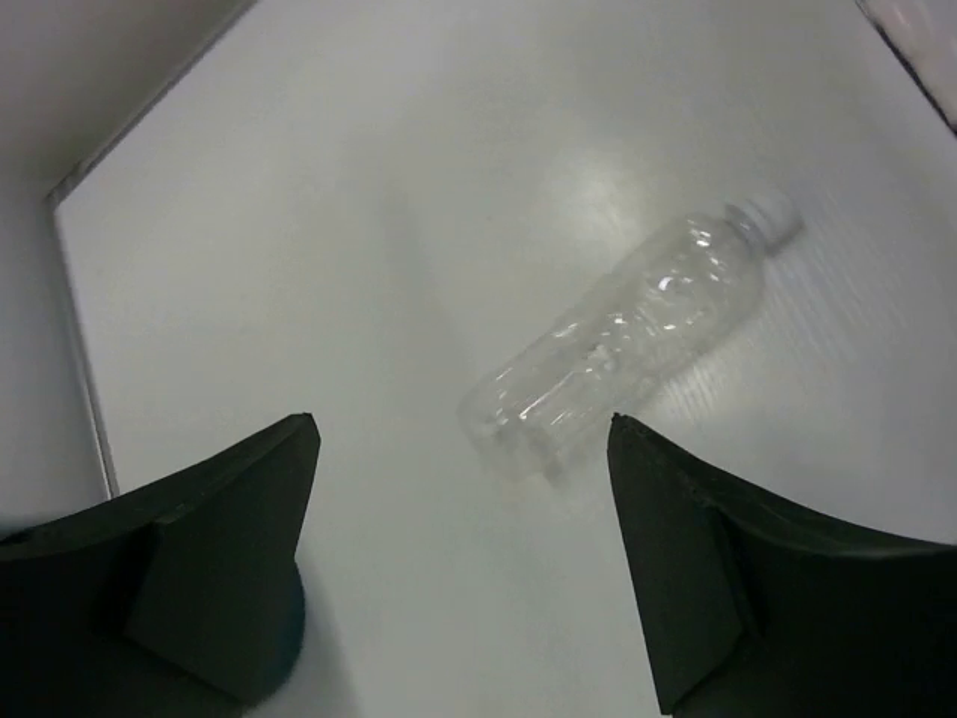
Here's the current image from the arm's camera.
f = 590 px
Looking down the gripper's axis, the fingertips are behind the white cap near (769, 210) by 0.186 m.
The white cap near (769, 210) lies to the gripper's right.
